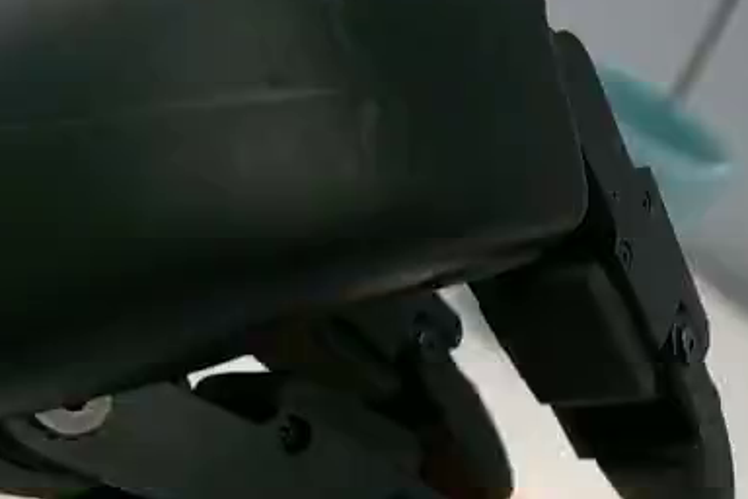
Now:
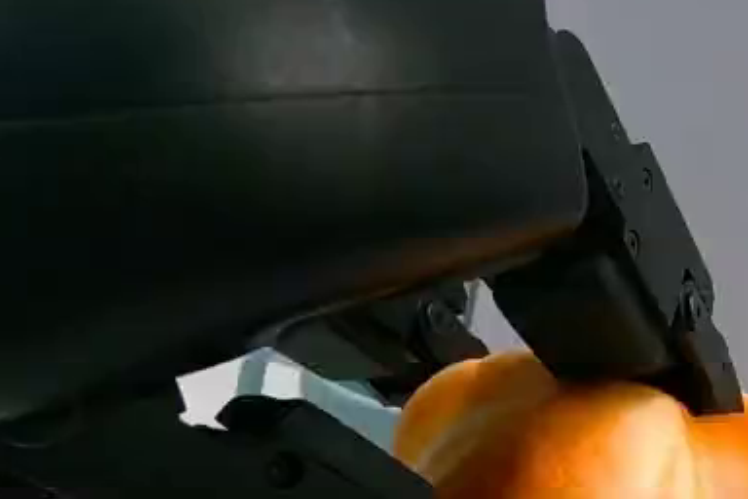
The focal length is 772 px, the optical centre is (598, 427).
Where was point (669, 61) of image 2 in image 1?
out of view
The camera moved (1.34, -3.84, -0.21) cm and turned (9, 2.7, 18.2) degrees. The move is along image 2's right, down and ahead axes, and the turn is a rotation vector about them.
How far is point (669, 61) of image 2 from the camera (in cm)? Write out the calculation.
In image 1: out of view, so can't triangulate
Estimated depth: about 40.7 cm
